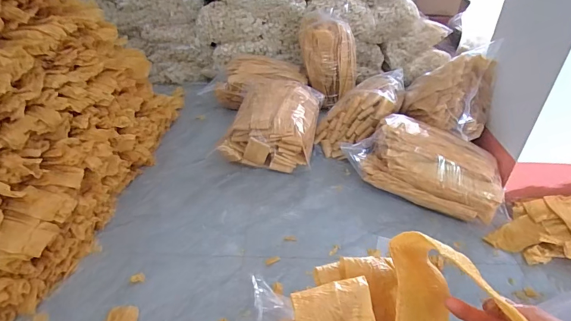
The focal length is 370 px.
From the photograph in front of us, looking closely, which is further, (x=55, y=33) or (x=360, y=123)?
(x=360, y=123)

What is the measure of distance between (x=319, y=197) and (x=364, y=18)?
99.6cm

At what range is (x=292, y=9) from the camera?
1.765 metres

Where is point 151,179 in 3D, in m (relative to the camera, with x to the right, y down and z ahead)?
(-0.462, 0.065, 1.273)

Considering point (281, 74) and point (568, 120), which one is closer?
point (568, 120)

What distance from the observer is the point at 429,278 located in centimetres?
38.5

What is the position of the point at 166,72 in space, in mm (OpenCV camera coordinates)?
(-608, -447, 1876)

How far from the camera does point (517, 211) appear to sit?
113.7cm

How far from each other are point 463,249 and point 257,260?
1.916 ft

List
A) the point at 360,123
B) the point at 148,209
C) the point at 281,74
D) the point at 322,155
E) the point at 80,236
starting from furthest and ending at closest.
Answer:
the point at 281,74 > the point at 322,155 > the point at 360,123 > the point at 148,209 > the point at 80,236

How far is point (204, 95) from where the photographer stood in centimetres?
164.3

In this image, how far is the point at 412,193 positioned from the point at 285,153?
436 mm

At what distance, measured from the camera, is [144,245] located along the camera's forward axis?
3.436 feet

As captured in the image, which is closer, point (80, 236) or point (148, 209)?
point (80, 236)

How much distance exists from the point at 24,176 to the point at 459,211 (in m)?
1.183

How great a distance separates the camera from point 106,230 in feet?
3.572

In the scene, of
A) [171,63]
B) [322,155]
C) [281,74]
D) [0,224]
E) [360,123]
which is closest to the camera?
[0,224]

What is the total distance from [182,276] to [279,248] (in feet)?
0.893

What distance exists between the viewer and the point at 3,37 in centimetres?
99.4

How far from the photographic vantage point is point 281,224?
44.35 inches

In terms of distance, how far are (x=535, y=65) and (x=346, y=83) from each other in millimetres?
743

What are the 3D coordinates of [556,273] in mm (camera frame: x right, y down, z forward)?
(743, 309, 1010)

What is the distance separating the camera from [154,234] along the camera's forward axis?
3.563 ft
